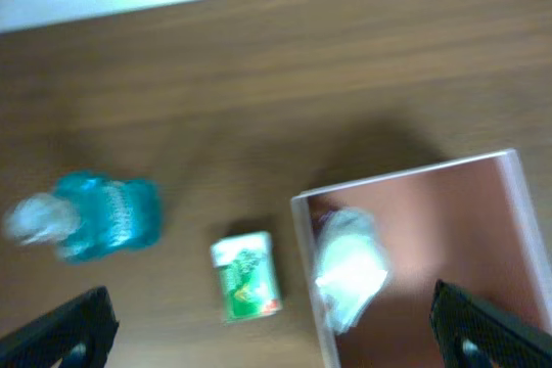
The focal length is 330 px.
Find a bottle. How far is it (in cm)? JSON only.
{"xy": [97, 218], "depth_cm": 29.1}
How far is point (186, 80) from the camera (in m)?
0.417
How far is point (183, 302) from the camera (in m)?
0.395
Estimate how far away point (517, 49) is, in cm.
38.7
